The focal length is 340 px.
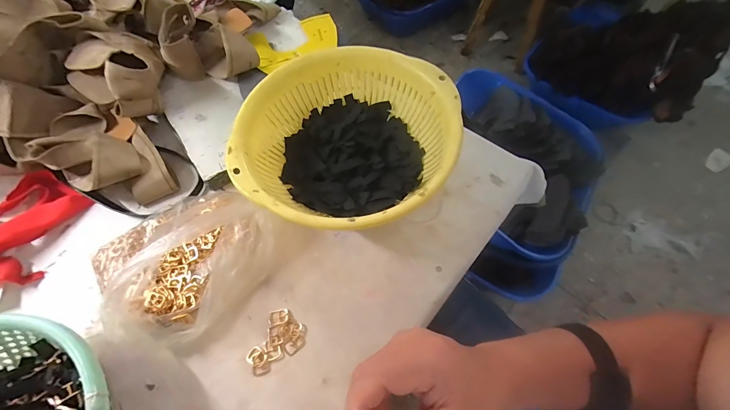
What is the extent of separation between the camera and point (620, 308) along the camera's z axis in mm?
928

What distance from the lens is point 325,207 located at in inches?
17.41

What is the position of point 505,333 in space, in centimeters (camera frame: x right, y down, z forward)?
(21.6, 19.8, 52.0)

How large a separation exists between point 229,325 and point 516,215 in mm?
708

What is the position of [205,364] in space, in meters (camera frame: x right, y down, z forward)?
(-0.188, 0.189, 0.399)

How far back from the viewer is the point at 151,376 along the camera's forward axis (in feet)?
1.300

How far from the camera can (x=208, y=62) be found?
0.581 m

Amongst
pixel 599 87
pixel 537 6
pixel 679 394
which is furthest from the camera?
pixel 537 6

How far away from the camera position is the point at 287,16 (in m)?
0.649

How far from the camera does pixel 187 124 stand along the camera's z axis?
53.8 cm

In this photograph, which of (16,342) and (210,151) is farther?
(210,151)

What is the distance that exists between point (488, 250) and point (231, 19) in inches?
30.83

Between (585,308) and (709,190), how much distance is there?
41.2 centimetres

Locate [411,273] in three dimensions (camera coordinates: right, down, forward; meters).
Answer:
(0.062, 0.091, 0.447)

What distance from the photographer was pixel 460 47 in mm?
1313

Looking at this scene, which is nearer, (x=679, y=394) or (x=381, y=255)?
(x=679, y=394)

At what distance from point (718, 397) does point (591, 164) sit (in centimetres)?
77.3

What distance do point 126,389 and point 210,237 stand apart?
0.640ft

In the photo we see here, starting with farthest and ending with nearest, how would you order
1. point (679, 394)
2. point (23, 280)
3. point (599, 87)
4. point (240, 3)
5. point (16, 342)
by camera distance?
1. point (599, 87)
2. point (240, 3)
3. point (23, 280)
4. point (16, 342)
5. point (679, 394)

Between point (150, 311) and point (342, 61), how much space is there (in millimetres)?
418

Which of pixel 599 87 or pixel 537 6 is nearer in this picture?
pixel 599 87

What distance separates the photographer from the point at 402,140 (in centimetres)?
50.0

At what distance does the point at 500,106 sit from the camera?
3.291 ft
